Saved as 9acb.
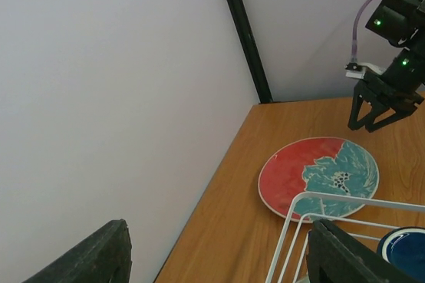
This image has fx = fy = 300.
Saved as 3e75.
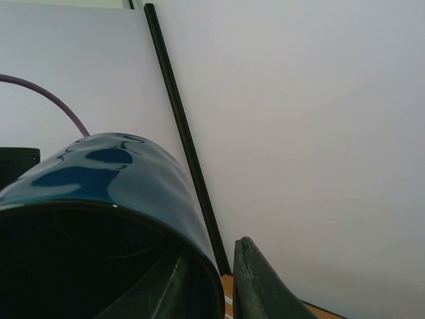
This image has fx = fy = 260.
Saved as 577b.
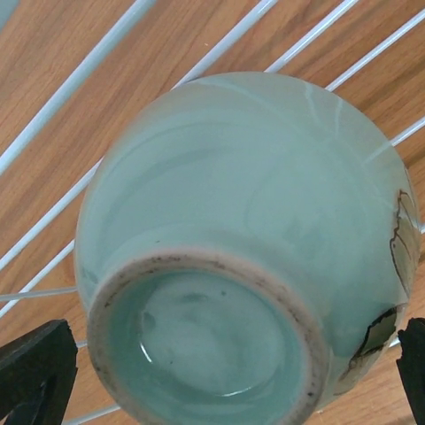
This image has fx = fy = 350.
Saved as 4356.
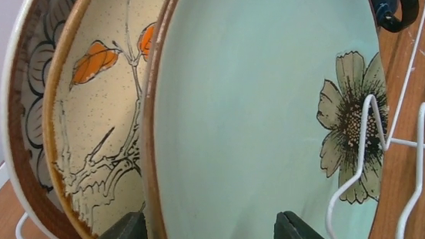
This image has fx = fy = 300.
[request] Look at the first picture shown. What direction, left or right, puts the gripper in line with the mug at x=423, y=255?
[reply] right
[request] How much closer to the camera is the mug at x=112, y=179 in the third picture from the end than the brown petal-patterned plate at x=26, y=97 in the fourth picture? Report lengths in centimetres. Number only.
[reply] 4
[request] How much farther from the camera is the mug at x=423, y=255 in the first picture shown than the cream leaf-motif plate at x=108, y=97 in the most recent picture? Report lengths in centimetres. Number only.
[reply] 17
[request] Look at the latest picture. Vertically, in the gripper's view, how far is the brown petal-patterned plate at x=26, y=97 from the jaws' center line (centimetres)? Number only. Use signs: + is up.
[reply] +3
